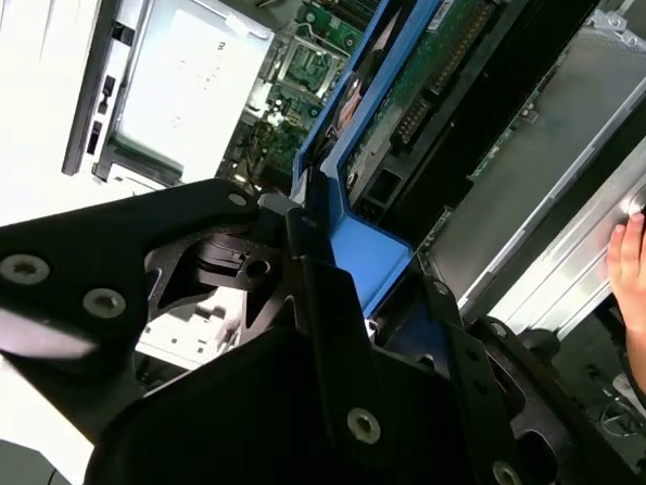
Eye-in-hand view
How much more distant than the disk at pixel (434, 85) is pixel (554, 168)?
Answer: 22.0 centimeters.
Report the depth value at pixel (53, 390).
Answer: 6.3 centimeters.
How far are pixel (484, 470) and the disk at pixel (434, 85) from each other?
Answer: 9.6 centimeters.
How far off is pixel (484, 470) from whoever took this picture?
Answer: 7.0 centimeters.
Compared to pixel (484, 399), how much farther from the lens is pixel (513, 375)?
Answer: 2.5 centimeters.
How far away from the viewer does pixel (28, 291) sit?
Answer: 6.3 centimeters.
